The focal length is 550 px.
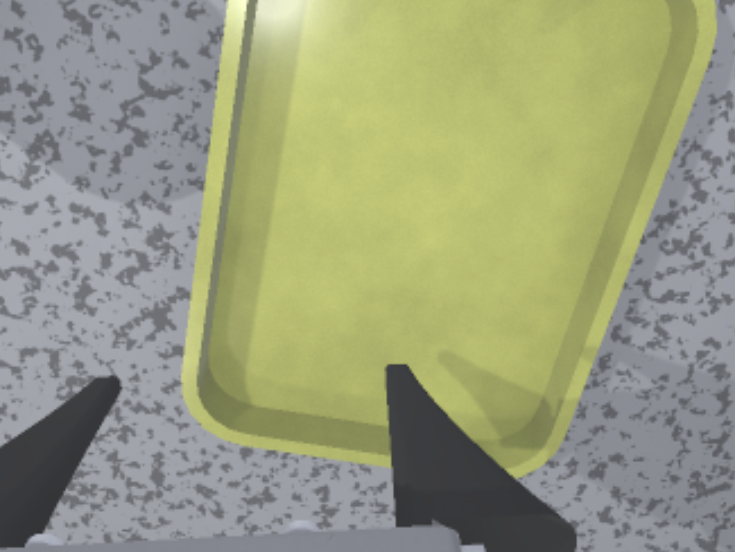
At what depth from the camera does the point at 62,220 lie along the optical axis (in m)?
0.22

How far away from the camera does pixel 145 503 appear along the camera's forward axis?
29.1 centimetres

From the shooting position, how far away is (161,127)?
0.668 ft

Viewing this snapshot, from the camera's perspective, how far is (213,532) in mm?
300

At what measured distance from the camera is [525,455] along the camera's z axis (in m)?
0.26

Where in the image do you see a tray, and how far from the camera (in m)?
(428, 164), 0.207 m

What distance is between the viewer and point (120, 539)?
301 mm

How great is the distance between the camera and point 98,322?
244mm

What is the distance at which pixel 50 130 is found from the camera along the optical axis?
0.20m
